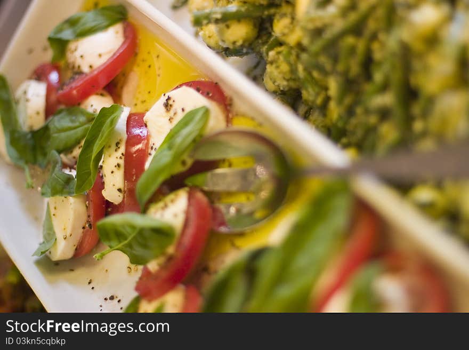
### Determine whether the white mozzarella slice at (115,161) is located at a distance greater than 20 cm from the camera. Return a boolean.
true

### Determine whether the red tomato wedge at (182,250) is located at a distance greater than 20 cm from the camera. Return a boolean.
true

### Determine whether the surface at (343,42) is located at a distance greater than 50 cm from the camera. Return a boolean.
false

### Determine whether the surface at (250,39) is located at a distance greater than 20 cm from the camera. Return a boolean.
true

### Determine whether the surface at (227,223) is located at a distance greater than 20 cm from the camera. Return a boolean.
true

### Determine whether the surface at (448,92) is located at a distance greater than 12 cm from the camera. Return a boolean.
true

